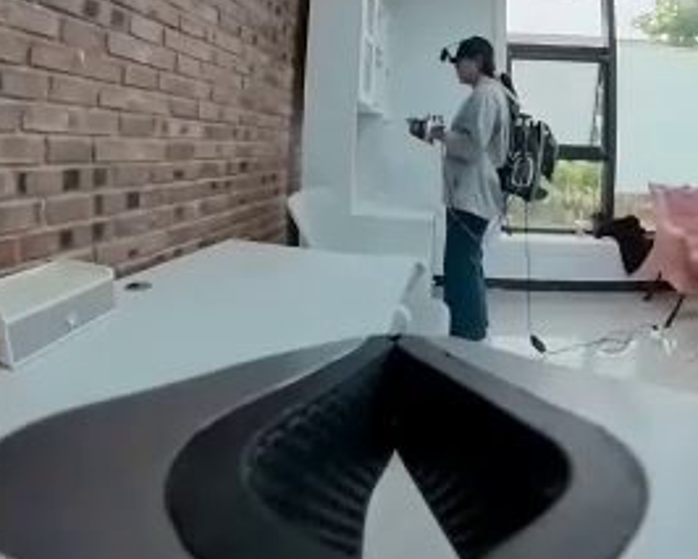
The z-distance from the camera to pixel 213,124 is 1.15 meters.
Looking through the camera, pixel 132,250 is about 0.94 meters away.
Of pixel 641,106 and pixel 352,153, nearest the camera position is pixel 352,153.
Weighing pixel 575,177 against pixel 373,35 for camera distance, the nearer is pixel 373,35.
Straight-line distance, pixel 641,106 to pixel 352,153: 2.76 meters.
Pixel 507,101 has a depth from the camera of 1.63 meters.
